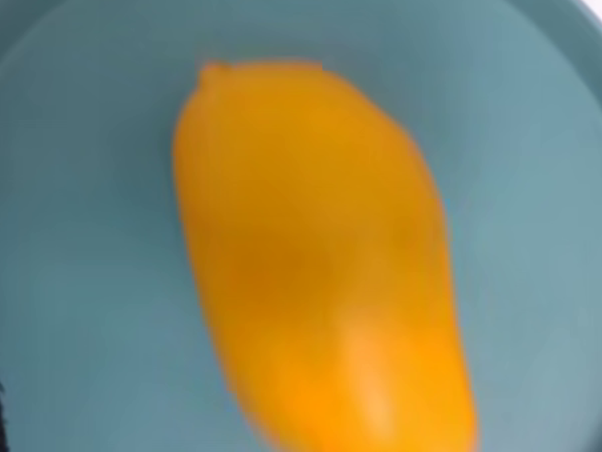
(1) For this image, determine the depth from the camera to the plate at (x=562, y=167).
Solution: ~24.4 centimeters
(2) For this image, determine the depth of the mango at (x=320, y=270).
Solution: ~18.4 centimeters
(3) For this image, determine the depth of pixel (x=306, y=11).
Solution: ~23.7 centimeters
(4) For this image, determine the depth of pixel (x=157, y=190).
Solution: ~23.6 centimeters
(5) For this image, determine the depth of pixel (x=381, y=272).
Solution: ~18.6 centimeters
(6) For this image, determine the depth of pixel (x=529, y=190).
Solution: ~24.3 centimeters
